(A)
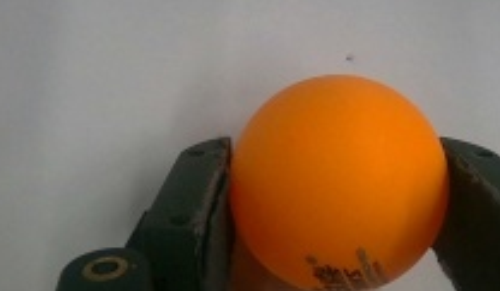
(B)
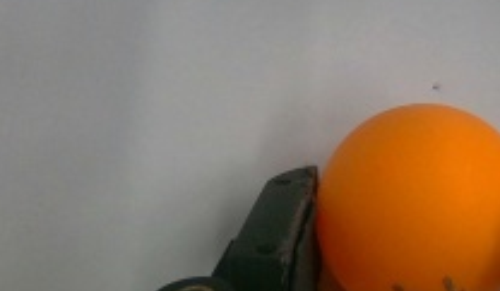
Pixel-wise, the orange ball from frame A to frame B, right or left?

Right.

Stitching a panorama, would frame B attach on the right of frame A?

No.

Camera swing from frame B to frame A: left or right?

Right.

